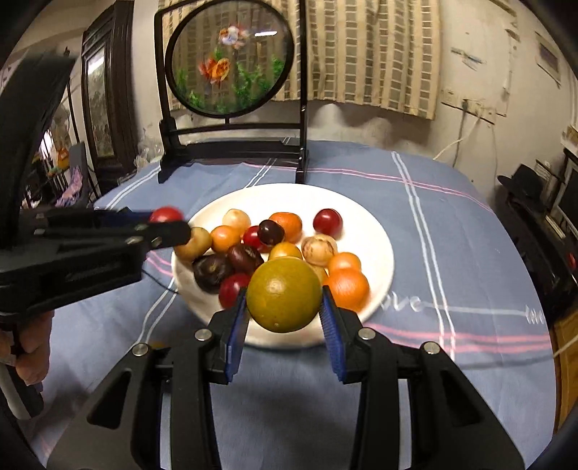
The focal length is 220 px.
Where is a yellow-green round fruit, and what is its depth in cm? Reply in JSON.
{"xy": [284, 291], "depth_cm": 9.9}
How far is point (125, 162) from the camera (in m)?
1.202
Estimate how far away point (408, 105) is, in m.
0.708
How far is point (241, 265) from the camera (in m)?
0.219
